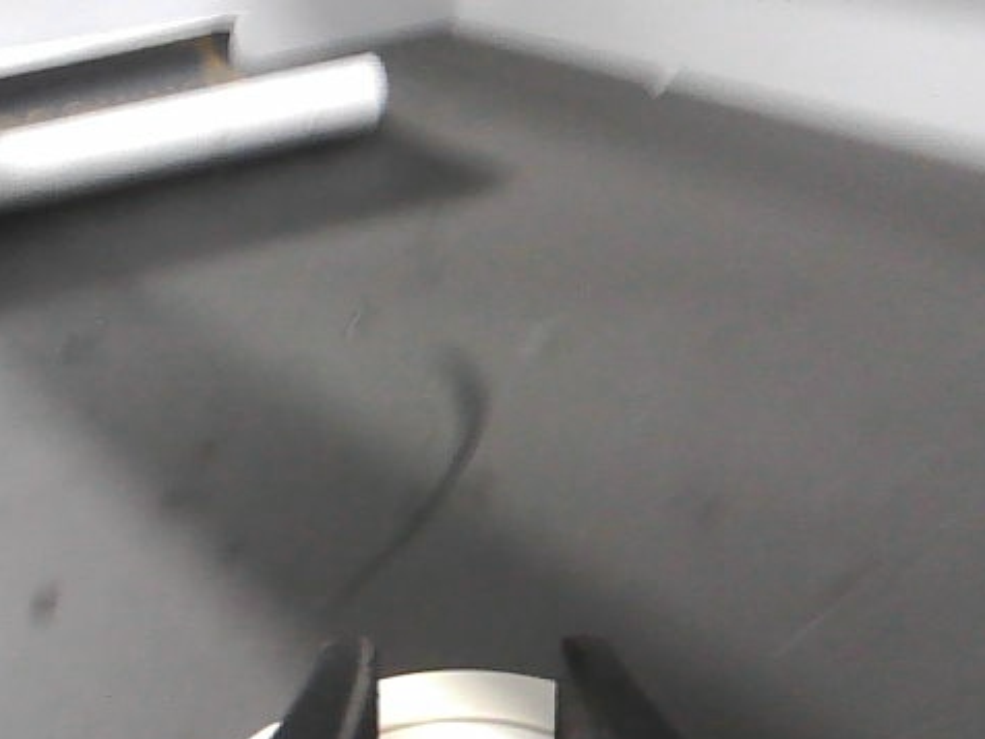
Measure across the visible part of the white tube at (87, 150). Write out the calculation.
Real size: about 4.0 cm
Edge pixels: (80, 115), (96, 187)
Apparent size = sqrt((96 - 80)^2 + (187 - 115)^2) = 74 px
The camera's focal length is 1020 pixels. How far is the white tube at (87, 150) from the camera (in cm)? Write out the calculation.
Depth = focal length * real size / apparent size = 1020 * 4.0 / 74 = 55.1 cm
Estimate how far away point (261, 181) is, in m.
0.621
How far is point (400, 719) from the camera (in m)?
0.134
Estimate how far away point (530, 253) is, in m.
0.538
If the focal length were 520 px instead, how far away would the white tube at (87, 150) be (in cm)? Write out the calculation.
Depth = focal length * real size / apparent size = 520 * 4.0 / 74 = 28.1 cm
